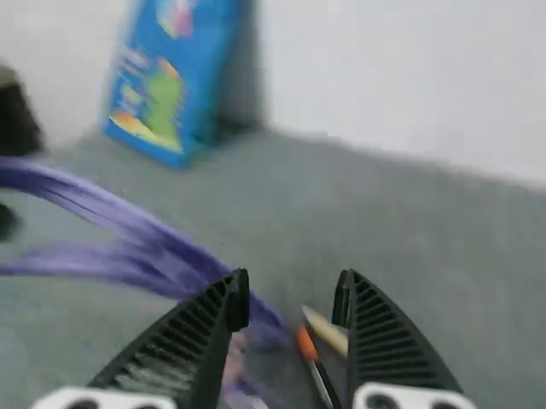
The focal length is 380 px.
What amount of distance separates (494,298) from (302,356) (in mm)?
152

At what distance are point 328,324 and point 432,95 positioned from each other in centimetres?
26.7

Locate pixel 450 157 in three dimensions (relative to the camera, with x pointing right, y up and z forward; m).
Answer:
(0.189, 0.053, 0.432)

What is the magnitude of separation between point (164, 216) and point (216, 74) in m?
0.19

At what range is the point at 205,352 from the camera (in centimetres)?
8.7

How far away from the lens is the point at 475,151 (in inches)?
16.18

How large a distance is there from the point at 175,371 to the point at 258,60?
495mm

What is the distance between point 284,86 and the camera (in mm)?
517

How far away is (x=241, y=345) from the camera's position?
0.936 feet

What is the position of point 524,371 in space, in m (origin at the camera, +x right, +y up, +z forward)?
(0.157, -0.107, 0.248)

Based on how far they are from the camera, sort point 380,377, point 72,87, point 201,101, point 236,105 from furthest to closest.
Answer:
point 72,87
point 236,105
point 201,101
point 380,377

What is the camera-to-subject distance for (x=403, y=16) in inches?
15.06

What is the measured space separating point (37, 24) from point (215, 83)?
1.849ft

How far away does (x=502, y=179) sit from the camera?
404mm

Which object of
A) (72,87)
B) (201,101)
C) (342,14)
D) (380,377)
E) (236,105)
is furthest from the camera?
(72,87)

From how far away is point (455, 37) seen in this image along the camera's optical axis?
1.194 ft

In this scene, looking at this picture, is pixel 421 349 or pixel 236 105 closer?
pixel 421 349

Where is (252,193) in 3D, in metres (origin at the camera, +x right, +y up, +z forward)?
(-0.033, 0.012, 0.432)

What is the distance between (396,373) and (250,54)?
50.6 centimetres

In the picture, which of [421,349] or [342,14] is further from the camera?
[342,14]

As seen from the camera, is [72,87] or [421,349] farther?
[72,87]

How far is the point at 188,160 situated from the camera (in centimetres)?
50.2

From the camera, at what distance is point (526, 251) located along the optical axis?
0.32 metres
